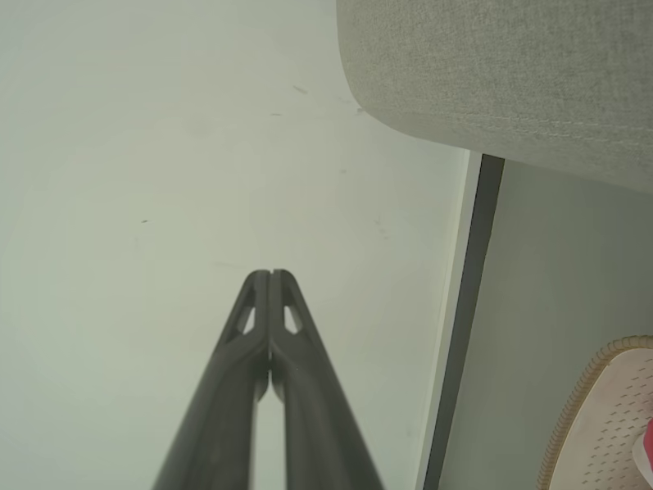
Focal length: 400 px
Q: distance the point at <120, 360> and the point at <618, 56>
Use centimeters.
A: 75.2 centimeters
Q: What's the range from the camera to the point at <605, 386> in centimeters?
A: 38.7 centimeters
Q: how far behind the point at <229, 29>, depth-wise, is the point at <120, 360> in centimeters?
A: 14.5 centimeters
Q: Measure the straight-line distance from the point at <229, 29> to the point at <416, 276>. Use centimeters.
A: 48.5 centimeters
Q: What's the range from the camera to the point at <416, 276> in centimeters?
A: 72.2 centimeters
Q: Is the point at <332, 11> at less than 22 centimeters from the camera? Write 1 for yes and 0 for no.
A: 0
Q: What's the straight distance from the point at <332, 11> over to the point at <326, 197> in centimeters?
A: 24.9 centimeters
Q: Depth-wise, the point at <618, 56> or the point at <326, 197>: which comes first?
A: The point at <618, 56>
